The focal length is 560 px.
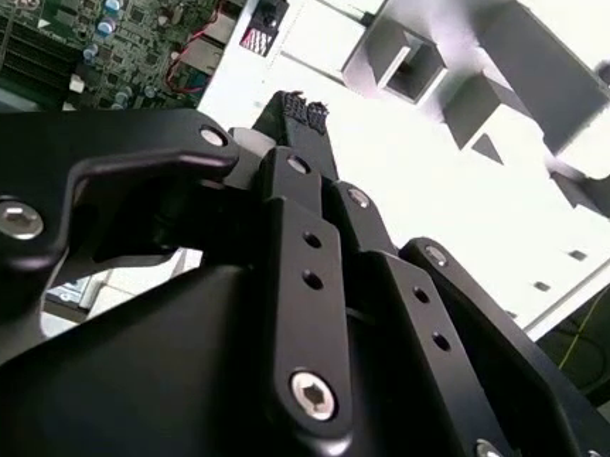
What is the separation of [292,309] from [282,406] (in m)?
0.018

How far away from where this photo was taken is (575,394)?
4.32 inches

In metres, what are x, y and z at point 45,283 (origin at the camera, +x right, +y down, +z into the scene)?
(-0.035, 0.007, 0.072)

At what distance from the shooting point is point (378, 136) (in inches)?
15.64

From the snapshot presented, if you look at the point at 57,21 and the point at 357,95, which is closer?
the point at 57,21

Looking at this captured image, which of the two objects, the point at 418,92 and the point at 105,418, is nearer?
the point at 105,418

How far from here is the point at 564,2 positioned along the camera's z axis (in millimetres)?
341

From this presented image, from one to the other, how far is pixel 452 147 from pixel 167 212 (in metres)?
0.326

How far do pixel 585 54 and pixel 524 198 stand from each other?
0.113 metres

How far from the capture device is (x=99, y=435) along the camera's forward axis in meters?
0.058

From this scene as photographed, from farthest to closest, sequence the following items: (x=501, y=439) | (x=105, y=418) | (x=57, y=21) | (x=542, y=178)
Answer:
1. (x=542, y=178)
2. (x=57, y=21)
3. (x=501, y=439)
4. (x=105, y=418)

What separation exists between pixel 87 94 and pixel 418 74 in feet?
0.669

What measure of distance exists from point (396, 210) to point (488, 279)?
0.113 metres

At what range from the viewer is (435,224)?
448mm

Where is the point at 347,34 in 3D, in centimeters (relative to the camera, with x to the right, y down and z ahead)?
(2.6, -12.0, 35.1)

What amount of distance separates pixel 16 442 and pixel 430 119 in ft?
1.207

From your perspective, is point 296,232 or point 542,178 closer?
point 296,232

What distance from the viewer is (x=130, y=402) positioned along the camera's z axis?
63 millimetres

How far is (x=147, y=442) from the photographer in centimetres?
6.0

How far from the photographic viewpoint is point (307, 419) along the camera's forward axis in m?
0.065

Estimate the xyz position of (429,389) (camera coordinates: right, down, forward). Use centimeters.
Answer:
(1.8, 2.4, 8.4)

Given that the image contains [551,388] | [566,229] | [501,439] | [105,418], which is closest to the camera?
[105,418]

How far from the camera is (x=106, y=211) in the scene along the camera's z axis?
97 millimetres
